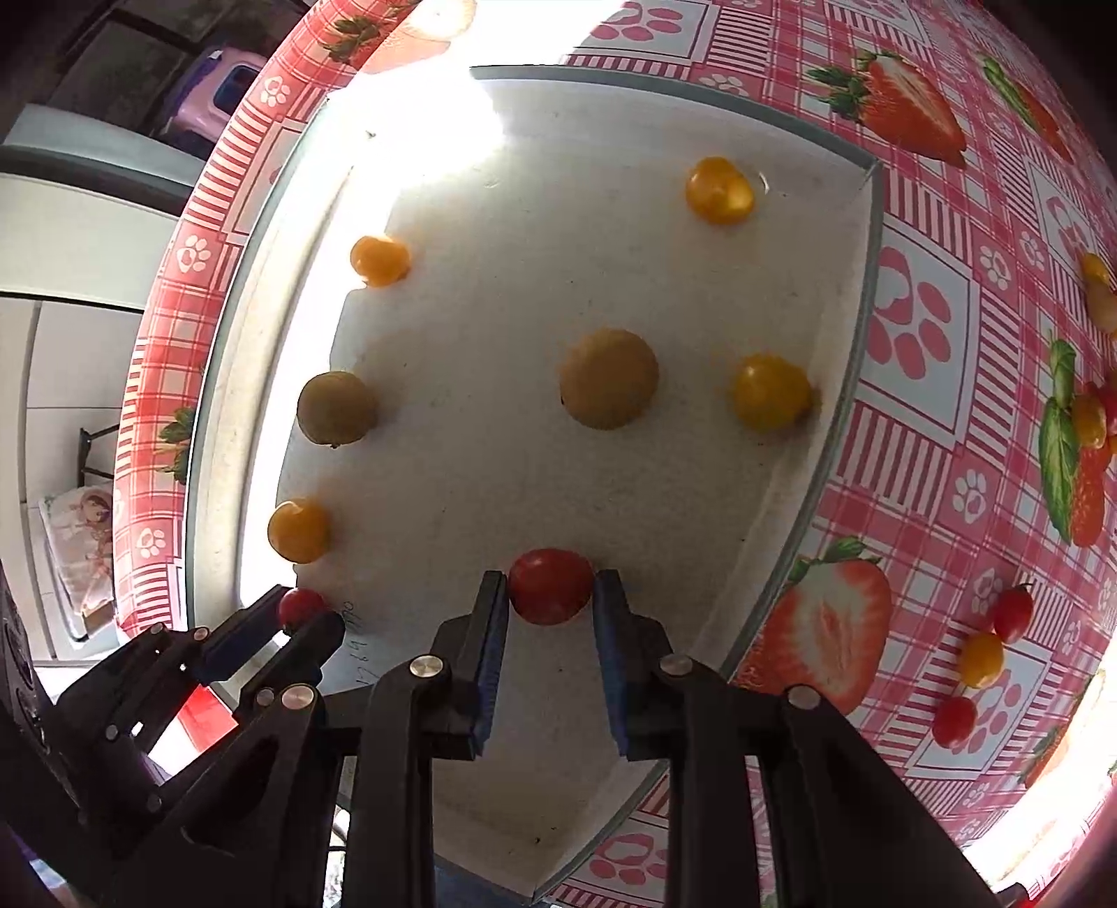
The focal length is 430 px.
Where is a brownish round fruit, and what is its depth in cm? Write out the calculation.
Pixel: (611, 373)
Endpoints: (571, 416), (645, 342)
Size in the image = √((645 − 571)² + (416 − 342)²) = 105 px
True size ≈ 2.7 cm
Distance = focal length × true size / size in the image = 430 × 2.7 / 105 = 11.1 cm
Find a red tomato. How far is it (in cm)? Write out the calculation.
Pixel: (549, 581)
Endpoints: (551, 548), (551, 624)
Size in the image = 624 − 548 = 76 px
True size ≈ 2.2 cm
Distance = focal length × true size / size in the image = 430 × 2.2 / 76 = 12.4 cm
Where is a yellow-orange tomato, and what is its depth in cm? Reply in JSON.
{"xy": [719, 193], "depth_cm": 9.6}
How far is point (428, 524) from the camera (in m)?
0.142
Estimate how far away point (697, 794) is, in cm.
4.6
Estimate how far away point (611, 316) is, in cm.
12.2
